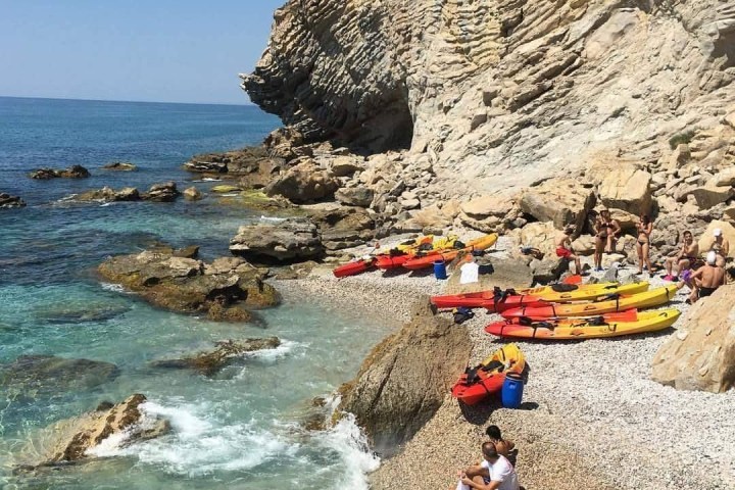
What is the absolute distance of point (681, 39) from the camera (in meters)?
24.2

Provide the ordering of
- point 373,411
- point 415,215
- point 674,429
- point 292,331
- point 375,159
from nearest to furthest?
point 674,429
point 373,411
point 292,331
point 415,215
point 375,159

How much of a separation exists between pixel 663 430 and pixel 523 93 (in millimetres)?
21462

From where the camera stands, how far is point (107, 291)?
2281 centimetres

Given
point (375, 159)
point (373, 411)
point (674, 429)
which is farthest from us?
point (375, 159)

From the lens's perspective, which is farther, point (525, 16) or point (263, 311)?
point (525, 16)

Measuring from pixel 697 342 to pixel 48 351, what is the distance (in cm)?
1739

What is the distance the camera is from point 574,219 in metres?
22.5

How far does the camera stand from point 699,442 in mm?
10156

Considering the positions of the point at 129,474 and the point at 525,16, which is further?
the point at 525,16

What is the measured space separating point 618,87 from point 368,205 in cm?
1499

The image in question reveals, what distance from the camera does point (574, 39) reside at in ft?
93.5

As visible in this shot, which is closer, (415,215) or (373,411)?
(373,411)

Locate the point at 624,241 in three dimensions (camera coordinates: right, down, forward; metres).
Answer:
(9.32, -0.13, 21.25)

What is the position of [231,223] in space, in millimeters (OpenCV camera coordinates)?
(-7979, -1285, 34281)

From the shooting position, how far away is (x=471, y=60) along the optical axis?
114ft

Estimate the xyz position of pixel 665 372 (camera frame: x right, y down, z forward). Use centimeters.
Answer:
(627, 268, 1234)

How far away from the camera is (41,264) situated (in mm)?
26062

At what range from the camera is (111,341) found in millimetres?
18516

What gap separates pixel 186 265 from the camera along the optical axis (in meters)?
23.3

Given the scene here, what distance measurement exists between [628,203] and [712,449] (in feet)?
42.8

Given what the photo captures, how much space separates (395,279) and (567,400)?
11.1 m

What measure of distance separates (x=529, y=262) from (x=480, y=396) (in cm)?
984
